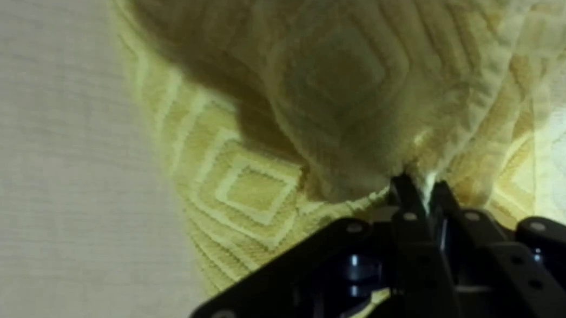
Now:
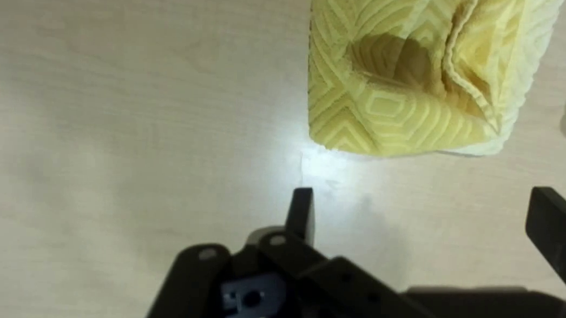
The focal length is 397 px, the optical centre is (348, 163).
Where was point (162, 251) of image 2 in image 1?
out of view
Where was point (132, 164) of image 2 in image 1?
out of view
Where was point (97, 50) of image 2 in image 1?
out of view
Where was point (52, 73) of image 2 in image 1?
out of view
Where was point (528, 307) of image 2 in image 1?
on the gripper
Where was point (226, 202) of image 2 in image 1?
out of view
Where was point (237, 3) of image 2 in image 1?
out of view
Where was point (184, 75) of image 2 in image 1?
out of view
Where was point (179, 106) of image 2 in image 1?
out of view
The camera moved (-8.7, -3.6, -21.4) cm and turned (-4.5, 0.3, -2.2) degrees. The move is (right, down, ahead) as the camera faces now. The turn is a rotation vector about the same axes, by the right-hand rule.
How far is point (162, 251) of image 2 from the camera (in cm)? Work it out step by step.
In image 1: out of view, so can't triangulate
Depth ≈ 42.2 cm
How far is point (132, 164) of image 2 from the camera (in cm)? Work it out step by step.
In image 1: out of view, so can't triangulate
Depth ≈ 36.9 cm
